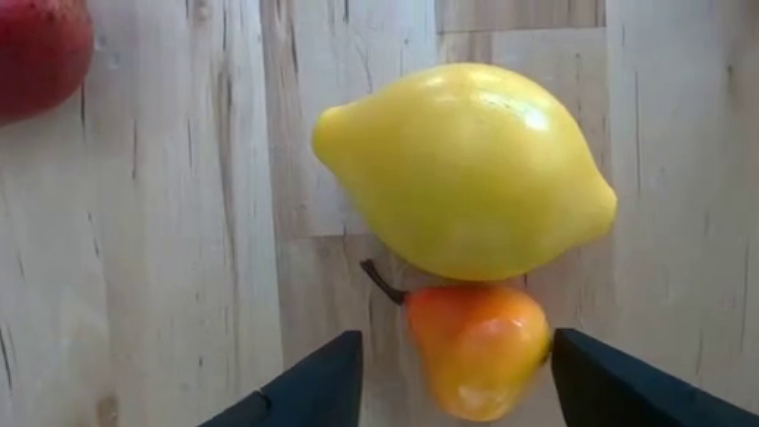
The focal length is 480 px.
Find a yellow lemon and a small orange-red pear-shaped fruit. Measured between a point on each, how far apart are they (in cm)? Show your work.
Yellow lemon: at (465, 168), depth ≈ 9.0 cm
Small orange-red pear-shaped fruit: at (478, 348), depth ≈ 10.2 cm
Gap in the image plane ≈ 3.6 cm
Depth gap = 10.2 - 9.0 = 1.2 cm
Total distance = √(gap in the image plane² + depth gap²) = √(3.6² + 1.2²) = 3.8 cm
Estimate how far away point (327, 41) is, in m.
0.122
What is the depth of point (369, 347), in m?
0.127
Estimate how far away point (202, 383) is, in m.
0.126
